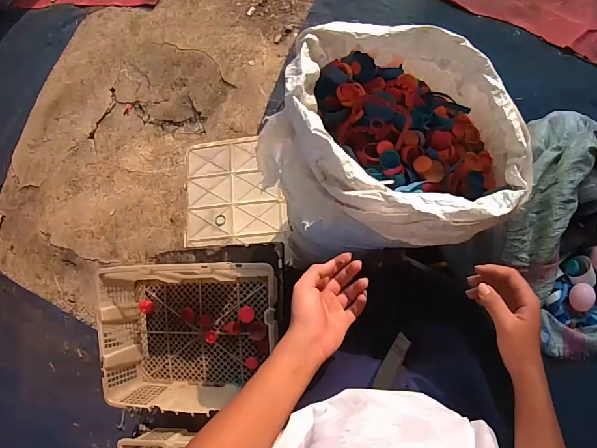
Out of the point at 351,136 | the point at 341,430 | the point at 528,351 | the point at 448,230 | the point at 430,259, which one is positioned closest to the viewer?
the point at 341,430

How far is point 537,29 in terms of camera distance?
1522 millimetres

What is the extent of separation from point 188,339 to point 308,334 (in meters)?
0.673

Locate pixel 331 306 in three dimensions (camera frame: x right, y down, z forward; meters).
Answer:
(0.046, 0.113, 0.540)

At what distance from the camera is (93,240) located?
1.602 metres

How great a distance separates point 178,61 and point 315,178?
4.643 feet

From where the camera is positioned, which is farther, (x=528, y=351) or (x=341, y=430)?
(x=528, y=351)

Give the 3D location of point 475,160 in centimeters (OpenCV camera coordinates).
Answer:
(32.1, -12.4, 68.0)

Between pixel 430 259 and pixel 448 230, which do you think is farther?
pixel 430 259

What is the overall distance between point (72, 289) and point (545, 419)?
73.07 inches

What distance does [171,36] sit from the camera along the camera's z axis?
167.6 cm

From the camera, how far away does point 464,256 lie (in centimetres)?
88.0

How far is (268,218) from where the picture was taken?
3.859 feet

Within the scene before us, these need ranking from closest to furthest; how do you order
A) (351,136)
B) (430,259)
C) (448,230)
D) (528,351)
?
(528,351) → (448,230) → (351,136) → (430,259)

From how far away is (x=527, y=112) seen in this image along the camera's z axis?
148.6cm

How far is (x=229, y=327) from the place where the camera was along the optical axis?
3.316 feet

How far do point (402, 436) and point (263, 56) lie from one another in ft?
5.194

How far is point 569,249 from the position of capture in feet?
2.427

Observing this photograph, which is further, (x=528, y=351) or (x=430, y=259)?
(x=430, y=259)

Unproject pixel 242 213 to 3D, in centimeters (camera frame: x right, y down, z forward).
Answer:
(-16.7, -3.4, 118.7)

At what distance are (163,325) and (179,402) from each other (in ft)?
0.775

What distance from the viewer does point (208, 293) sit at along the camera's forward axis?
1039mm

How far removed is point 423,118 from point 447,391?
0.446 metres
